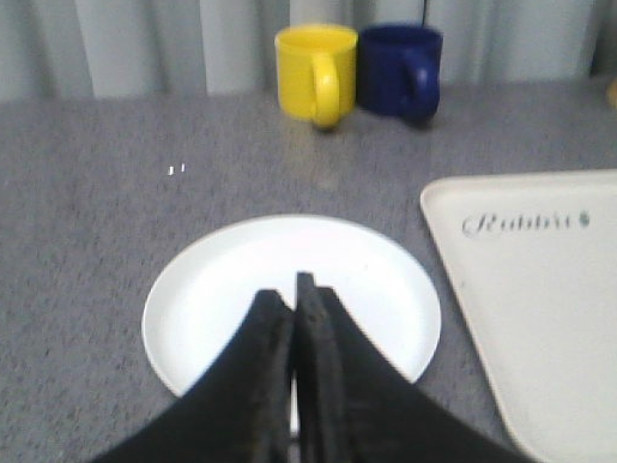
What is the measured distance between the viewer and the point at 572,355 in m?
0.362

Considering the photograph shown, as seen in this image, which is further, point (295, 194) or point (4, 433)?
point (295, 194)

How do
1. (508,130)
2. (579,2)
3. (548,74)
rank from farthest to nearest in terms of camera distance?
1. (548,74)
2. (579,2)
3. (508,130)

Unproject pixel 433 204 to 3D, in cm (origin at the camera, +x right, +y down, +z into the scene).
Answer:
(10.3, -2.2, 48.8)

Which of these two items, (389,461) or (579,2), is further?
(579,2)

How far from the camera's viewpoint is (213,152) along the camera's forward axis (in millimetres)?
577

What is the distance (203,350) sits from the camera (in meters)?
0.373

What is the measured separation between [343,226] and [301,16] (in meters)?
0.321

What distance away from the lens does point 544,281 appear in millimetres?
412

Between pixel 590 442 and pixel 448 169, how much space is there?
275mm

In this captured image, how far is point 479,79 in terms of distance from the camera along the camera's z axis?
2.323 ft

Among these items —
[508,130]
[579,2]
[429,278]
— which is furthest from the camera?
[579,2]

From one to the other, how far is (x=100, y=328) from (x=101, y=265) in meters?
0.065

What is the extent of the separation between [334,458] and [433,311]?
1.002 feet

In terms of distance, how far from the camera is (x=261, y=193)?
0.517m

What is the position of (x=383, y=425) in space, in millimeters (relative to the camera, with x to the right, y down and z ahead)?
(9, 23, 72)

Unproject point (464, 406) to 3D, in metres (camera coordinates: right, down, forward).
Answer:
(0.086, 0.097, 0.339)

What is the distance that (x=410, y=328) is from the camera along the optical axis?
379 mm

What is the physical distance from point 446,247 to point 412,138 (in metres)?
0.182

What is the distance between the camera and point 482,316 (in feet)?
1.276

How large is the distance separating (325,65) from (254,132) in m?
0.102

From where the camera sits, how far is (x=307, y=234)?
1.480 ft
